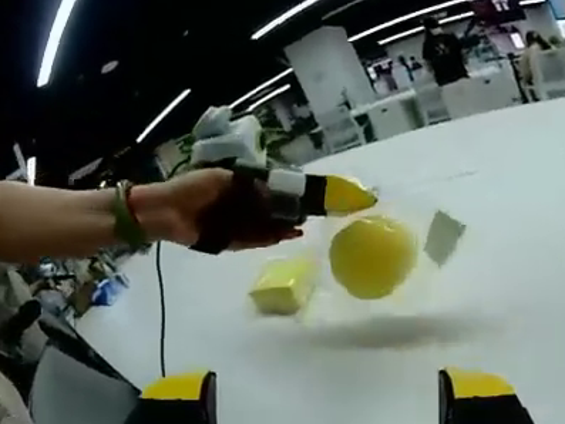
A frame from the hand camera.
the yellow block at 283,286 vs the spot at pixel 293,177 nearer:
the spot at pixel 293,177
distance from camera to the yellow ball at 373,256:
26 centimetres
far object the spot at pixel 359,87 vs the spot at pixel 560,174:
the spot at pixel 359,87
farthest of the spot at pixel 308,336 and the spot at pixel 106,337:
the spot at pixel 106,337
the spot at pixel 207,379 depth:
9 centimetres
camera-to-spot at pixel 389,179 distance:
70 centimetres
